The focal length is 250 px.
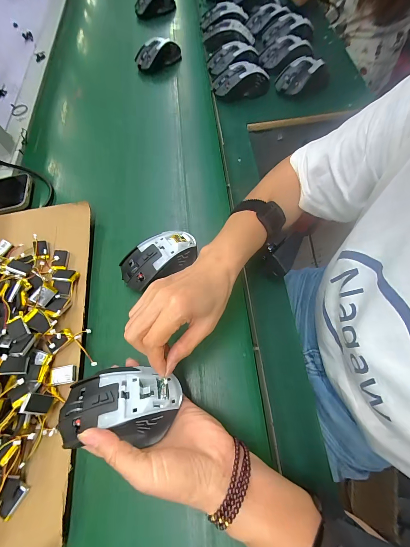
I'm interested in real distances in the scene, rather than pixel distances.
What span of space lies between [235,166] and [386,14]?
0.632 m

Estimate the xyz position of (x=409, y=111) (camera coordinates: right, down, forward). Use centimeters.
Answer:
(16.4, -12.9, 20.8)

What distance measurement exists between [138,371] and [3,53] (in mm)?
1084

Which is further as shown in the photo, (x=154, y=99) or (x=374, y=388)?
(x=154, y=99)

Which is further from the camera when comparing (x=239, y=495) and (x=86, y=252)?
(x=86, y=252)

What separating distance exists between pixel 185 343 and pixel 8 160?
550mm

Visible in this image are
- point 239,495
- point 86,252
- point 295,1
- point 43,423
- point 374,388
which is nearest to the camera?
point 239,495

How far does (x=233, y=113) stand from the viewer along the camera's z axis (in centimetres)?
49.9

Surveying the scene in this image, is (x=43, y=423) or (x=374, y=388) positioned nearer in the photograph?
(x=374, y=388)

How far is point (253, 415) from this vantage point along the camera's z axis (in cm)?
28.1

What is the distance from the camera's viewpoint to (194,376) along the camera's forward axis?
306 mm

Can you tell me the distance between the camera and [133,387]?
23.7 centimetres

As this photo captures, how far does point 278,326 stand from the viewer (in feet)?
1.072

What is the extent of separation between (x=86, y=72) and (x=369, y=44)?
1075 mm

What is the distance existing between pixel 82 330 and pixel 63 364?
4.6 cm

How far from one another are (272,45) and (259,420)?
69.9cm

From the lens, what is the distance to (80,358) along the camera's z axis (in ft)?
1.023

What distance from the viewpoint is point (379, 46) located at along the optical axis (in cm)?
71.8

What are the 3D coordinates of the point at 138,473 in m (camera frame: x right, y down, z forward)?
(-0.051, 0.153, 0.184)

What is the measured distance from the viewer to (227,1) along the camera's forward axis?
2.070 ft

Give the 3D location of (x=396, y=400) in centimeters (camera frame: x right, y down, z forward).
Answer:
(16.8, 11.2, 21.9)

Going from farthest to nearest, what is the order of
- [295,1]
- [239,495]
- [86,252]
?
1. [295,1]
2. [86,252]
3. [239,495]

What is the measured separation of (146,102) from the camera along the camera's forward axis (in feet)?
2.151
